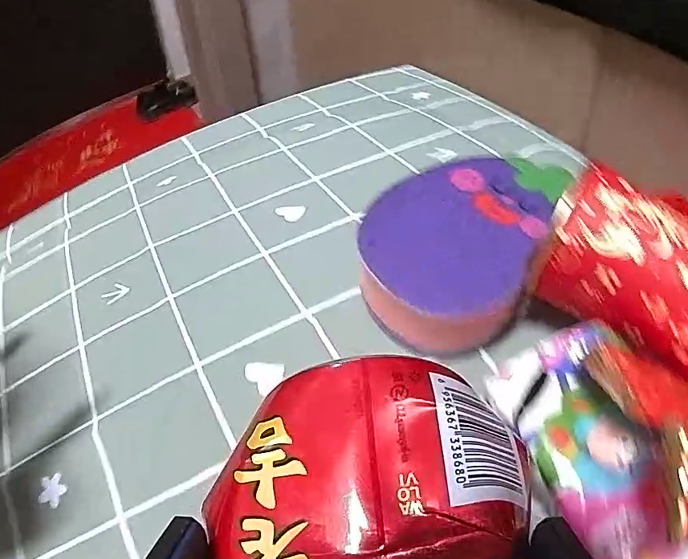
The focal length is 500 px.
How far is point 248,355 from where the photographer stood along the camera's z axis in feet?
0.637

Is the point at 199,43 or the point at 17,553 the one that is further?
the point at 199,43

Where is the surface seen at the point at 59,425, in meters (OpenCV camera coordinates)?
(-0.123, 0.055, 0.179)

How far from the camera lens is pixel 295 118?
35.1cm

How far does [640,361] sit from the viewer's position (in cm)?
13.9

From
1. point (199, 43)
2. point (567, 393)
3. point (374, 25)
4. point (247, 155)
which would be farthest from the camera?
point (199, 43)

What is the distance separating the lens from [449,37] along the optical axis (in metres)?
0.376

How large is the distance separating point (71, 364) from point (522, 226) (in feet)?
0.670

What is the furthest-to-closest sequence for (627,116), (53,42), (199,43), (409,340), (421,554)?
1. (53,42)
2. (199,43)
3. (627,116)
4. (409,340)
5. (421,554)

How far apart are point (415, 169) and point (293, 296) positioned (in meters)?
0.114

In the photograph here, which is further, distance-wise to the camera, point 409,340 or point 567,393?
point 409,340

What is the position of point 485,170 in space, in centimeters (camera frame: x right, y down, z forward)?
(6.0, -4.9, 20.7)

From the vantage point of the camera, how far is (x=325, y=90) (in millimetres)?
391

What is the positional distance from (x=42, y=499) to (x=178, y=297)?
0.359 feet

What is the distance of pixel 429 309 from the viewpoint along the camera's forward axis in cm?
16.2

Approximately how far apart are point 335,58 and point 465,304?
499mm

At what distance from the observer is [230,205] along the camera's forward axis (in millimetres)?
274

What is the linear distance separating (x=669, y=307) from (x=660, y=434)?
54 millimetres

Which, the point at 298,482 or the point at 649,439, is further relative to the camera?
the point at 649,439

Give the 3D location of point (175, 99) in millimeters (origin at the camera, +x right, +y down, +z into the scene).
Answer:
(-568, -640, 1556)

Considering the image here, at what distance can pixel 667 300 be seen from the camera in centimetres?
13.7

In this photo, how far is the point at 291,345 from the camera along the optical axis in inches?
7.67

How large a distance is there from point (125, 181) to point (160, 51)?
1691 mm
